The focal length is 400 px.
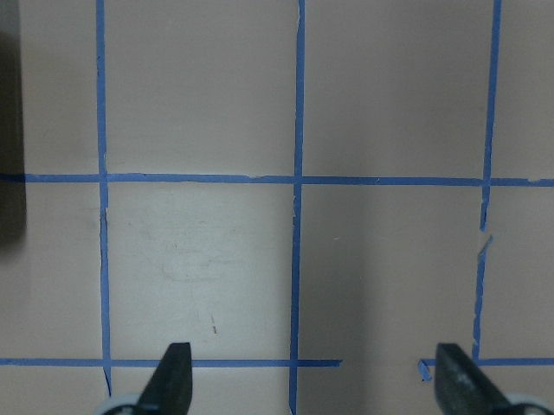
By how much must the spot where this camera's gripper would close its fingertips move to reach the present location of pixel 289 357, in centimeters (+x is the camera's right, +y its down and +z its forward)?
(0.1, 13.6, 36.2)

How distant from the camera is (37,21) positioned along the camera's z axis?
47.5 cm

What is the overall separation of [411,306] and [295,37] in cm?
37.0

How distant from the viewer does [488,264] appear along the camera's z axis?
0.521 meters

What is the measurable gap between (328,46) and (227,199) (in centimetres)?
22.5

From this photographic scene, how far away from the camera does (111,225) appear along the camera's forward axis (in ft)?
1.638

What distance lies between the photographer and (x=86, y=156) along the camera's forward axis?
19.32 inches

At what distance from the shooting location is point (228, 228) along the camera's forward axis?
505 millimetres

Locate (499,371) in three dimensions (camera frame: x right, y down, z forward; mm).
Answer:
(294, 217, 535)

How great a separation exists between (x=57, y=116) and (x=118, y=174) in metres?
0.099

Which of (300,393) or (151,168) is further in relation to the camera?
(300,393)

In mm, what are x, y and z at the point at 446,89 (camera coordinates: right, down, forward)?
(208, -149, 499)

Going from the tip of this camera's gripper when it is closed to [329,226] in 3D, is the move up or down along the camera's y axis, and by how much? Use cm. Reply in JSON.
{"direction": "up", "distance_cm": 3.5}

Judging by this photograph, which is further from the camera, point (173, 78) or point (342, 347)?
point (342, 347)

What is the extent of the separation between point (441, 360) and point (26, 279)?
521 mm

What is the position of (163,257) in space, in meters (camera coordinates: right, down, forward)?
(-0.146, 0.061, 0.505)

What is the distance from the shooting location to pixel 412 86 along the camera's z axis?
0.497 m

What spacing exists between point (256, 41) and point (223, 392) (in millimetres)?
446

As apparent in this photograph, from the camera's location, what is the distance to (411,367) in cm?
53.0

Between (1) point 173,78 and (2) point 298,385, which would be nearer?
(1) point 173,78

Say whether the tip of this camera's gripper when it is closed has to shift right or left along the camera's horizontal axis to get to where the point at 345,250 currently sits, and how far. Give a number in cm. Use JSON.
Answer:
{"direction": "right", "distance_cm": 7.3}

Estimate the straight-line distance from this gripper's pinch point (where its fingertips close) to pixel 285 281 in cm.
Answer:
35.5

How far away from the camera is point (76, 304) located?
0.506 m

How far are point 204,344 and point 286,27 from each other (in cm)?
41.0

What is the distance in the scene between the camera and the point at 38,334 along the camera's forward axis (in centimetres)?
50.8
